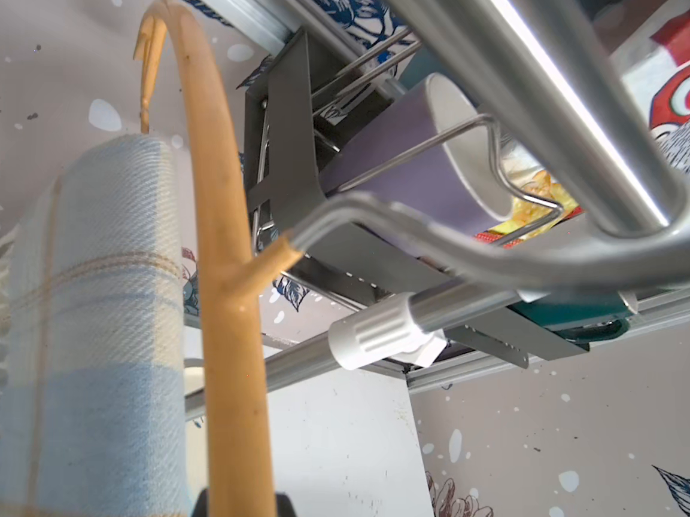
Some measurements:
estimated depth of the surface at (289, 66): 250 mm
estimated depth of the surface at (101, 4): 260 mm
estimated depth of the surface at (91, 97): 309 mm
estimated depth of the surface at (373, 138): 228 mm
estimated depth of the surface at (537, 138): 116 mm
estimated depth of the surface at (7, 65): 268 mm
